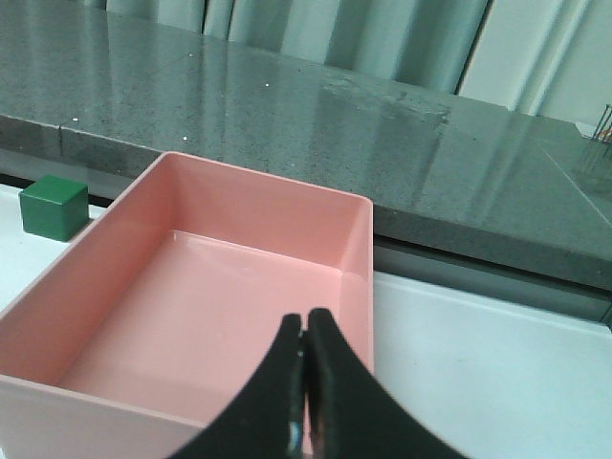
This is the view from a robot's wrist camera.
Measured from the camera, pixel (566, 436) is 43.4 cm away.
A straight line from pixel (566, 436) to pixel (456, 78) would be 87.5 cm long.
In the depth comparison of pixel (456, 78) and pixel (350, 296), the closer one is pixel (350, 296).
